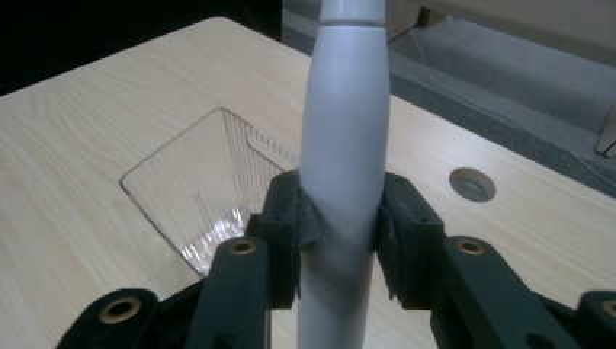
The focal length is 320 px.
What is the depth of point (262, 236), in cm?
7.3
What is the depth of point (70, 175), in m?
0.341
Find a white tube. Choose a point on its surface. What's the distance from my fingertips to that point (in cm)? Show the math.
Where the fingertips would meet: pixel (332, 192), depth ≈ 11.2 cm
White tube: pixel (347, 93), depth ≈ 8.0 cm
Ahead = object depth − fingertip depth = 8.0 − 11.2 = -3.2 cm
Right of the fingertips ≈ 0.1 cm
Down from the fingertips ≈ -2.7 cm
Distance = √(ahead² + right² + down²) = √((-3.2)² + 0.1² + (-2.7)²) = 4.2 cm
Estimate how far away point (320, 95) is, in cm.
8.3
